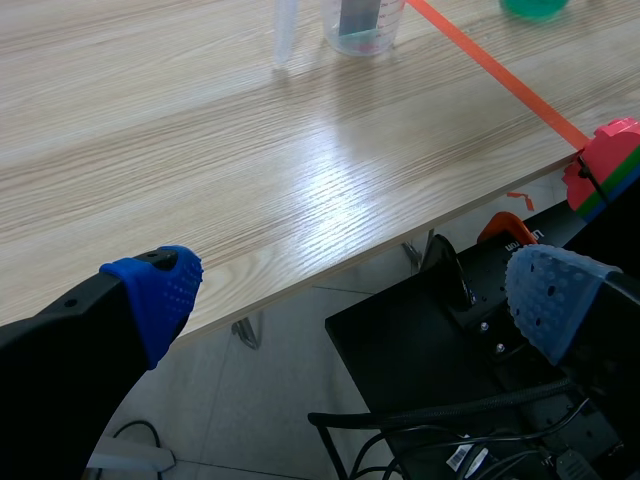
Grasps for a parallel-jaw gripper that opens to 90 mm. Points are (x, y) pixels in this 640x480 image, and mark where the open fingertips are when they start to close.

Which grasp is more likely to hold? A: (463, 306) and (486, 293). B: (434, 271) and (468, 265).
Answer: B

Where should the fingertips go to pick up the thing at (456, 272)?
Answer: [[441, 273], [463, 261]]

